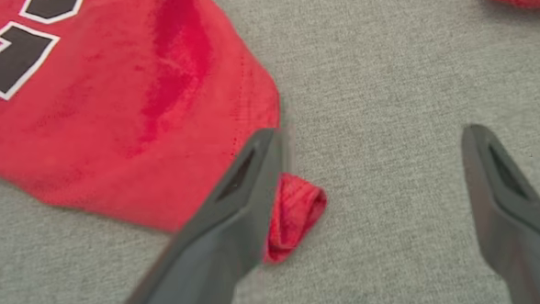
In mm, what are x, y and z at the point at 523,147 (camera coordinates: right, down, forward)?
(111, -1, 182)

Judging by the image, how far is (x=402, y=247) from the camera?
0.176 meters

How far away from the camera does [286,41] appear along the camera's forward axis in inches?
9.46

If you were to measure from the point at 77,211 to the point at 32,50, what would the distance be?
0.278ft

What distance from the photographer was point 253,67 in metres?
0.217

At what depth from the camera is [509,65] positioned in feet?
0.669

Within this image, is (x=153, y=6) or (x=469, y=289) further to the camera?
(x=153, y=6)

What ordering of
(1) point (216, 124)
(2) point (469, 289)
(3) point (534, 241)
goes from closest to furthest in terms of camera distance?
(3) point (534, 241), (2) point (469, 289), (1) point (216, 124)

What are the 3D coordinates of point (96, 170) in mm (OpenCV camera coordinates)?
(-74, 7, 214)

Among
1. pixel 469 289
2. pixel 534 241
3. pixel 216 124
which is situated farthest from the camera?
pixel 216 124

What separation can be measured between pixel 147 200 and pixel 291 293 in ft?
0.230

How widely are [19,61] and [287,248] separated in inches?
6.26

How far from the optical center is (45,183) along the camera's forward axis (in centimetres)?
21.6

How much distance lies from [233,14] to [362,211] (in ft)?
0.463

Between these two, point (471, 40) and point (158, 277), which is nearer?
point (158, 277)

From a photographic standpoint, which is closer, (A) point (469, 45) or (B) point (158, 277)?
(B) point (158, 277)

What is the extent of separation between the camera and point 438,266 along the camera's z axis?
17.0 cm

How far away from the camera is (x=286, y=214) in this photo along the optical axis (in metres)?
0.176

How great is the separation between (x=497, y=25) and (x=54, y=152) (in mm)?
224

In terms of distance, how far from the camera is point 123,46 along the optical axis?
226 millimetres

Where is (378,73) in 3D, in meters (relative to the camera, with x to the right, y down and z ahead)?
(0.054, -0.038, 0.218)

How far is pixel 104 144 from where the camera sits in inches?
8.56

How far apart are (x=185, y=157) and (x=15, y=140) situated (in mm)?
82
